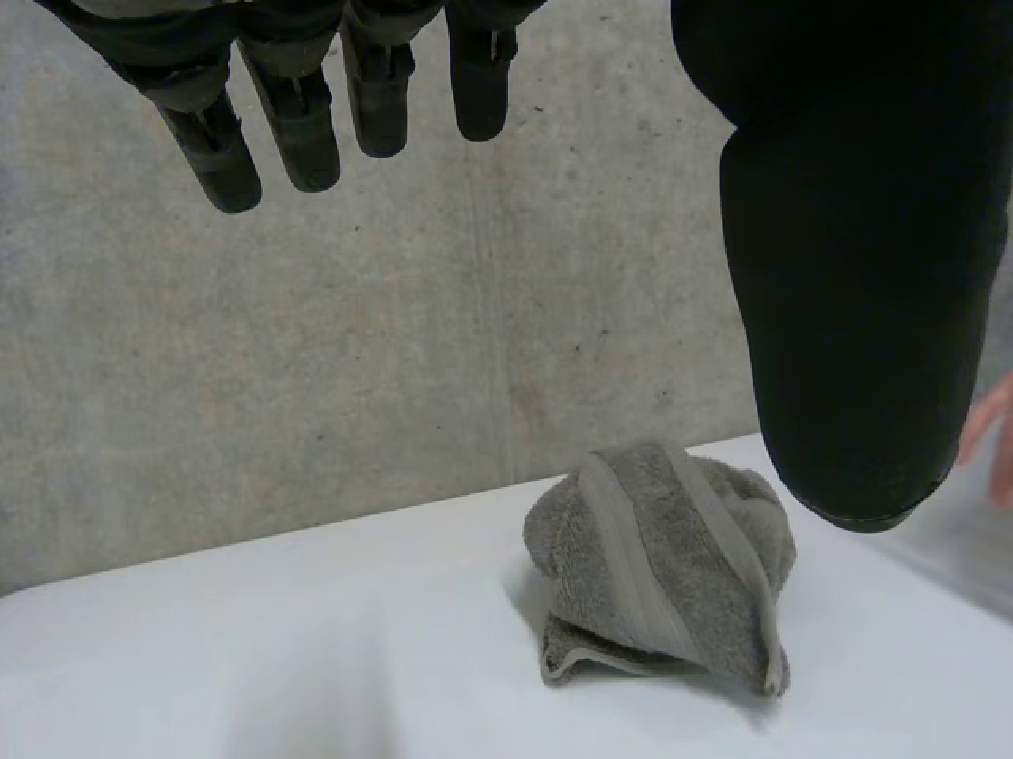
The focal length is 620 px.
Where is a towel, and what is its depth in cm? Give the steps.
Location: (662, 546)
Endpoints: (534, 560), (788, 572)
Span in the image = √((788 − 534)² + (572 − 560)²) = 254 px
Real span ≈ 17.2 cm
Depth = focal length × real span ÷ span in the image = 620 × 17.2 ÷ 254 = 42.0 cm
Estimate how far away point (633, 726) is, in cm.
36.2
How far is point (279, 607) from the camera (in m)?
0.539
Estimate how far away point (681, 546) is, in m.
0.405
